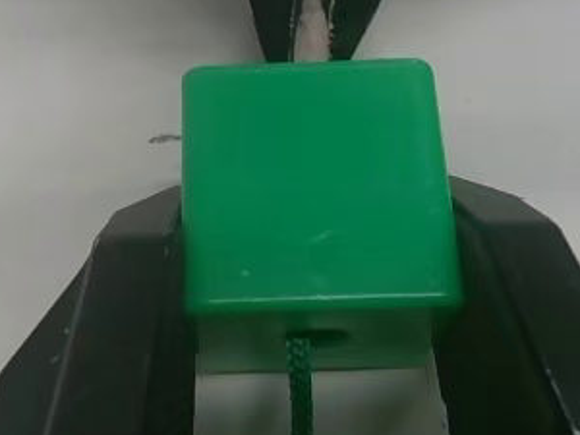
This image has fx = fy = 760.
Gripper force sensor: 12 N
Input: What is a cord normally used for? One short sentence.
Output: It is used for tying, hanging or pulling things.
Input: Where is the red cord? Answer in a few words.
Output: The cord is green, at the bottom.
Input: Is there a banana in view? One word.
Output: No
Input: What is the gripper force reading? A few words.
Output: 12 N
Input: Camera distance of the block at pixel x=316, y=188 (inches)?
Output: 3.1
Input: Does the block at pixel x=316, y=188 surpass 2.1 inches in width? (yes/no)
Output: no
